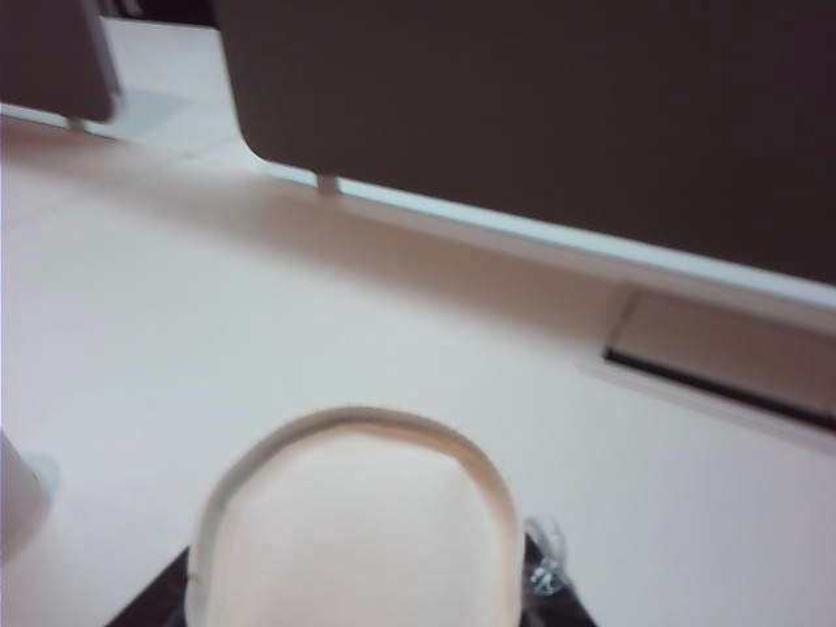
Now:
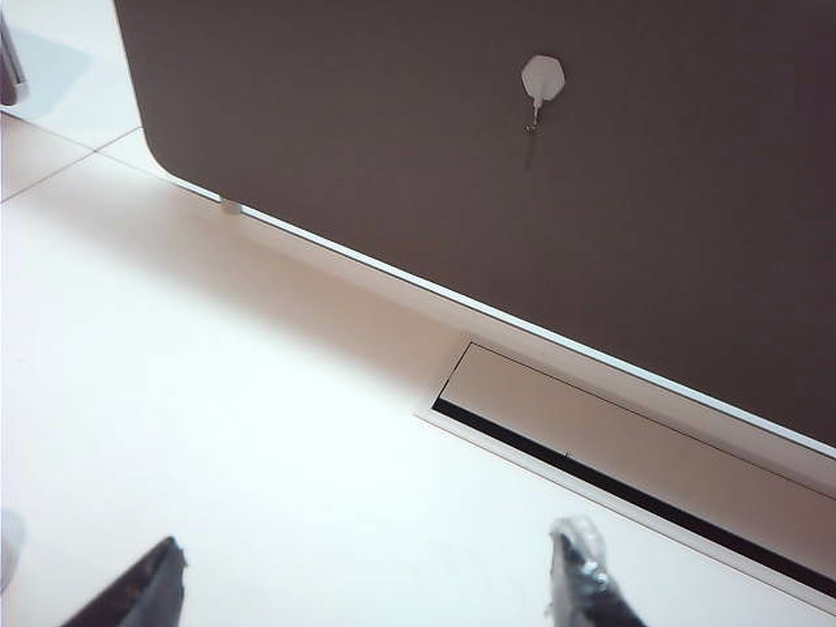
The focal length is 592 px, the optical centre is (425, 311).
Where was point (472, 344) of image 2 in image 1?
[638, 295]
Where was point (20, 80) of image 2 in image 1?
[119, 92]
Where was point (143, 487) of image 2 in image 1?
[219, 446]
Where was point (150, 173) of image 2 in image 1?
[244, 169]
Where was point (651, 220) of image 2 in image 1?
out of view
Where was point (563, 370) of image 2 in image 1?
[775, 318]
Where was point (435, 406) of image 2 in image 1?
[609, 360]
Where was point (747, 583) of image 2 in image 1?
out of view
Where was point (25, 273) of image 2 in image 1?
[105, 247]
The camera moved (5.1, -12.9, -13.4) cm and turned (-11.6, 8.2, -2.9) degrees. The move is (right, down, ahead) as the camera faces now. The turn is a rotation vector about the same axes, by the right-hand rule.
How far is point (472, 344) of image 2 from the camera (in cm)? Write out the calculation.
Match in image 1: (638, 295)
Lens distortion: small
Corrected for the turn = (638, 295) rotated by (11.6, -8.2, 2.9) degrees = (554, 184)
Parallax in y = 184 - 344 = -160 px
Pixels from centre = 184 - 311 = -127 px
Depth = (focal length * move down - pixels from centre * move ahead) / parallax = (592 * (-12.9) - (-127) * (-13.4)) / (-160) = (-7636.8 - 1701.8) / (-160) = -9338.6 / (-160) = 58.4 cm
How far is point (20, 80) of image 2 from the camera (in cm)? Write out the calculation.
Match in image 1: (119, 92)
Lens distortion: small
Corrected for the turn = (119, 92) rotated by (11.6, -8.2, 2.9) degrees = (-25, -110)
Parallax in y = -110 - 80 = -190 px
Pixels from centre = -110 - 311 = -421 px
Depth = (focal length * move down - pixels from centre * move ahead) / parallax = (592 * (-12.9) - (-421) * (-13.4)) / (-190) = (-7636.8 - 5641.4) / (-190) = -13278.2 / (-190) = 69.9 cm
